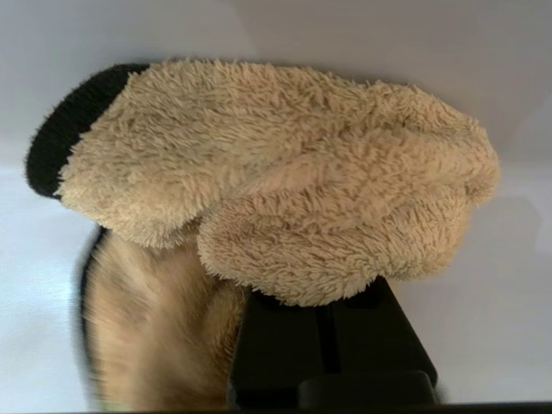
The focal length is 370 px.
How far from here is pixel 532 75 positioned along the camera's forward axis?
4.04 inches

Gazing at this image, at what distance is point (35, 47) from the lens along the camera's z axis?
11.1 centimetres

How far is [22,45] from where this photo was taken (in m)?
0.11

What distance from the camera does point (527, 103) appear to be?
0.11 m

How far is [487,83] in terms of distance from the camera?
0.349 ft

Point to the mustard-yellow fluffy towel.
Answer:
(280, 189)

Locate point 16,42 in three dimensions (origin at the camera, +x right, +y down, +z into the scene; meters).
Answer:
(-0.077, -0.049, 0.109)

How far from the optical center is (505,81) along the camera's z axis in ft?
0.35

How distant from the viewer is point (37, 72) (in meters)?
0.12

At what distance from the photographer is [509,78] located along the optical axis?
10.5cm

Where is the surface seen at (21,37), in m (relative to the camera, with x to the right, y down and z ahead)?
(-0.074, -0.050, 0.108)
